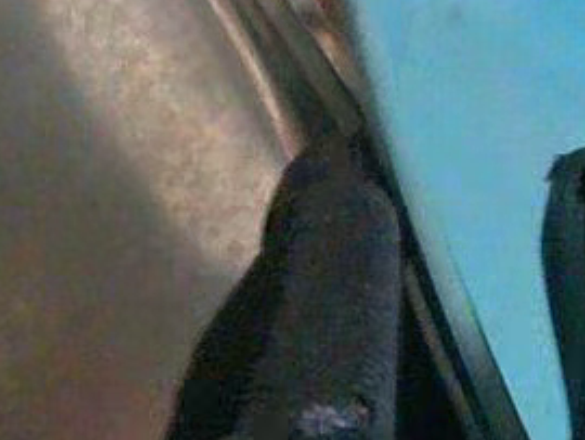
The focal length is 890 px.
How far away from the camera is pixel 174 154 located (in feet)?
0.619

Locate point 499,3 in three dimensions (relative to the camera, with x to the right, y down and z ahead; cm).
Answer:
(5.1, -5.3, 20.7)

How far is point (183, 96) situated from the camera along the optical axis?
18.8 centimetres

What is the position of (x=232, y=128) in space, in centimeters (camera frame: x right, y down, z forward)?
(-1.2, -1.9, 18.2)

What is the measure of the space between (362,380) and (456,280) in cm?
2.9

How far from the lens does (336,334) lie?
68 mm

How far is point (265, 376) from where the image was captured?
2.62 inches

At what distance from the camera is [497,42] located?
201mm

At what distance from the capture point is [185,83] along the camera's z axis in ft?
0.614

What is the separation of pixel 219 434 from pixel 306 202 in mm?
23

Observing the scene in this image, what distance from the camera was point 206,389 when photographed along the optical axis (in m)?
0.070

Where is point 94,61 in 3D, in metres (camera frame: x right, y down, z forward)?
(-0.044, -0.036, 0.199)

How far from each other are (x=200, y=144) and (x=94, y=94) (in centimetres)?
3.1

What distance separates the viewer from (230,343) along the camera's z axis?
0.234 feet

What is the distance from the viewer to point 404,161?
0.091 metres

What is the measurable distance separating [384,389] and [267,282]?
1.4 centimetres

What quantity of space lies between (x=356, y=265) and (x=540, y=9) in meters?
0.172
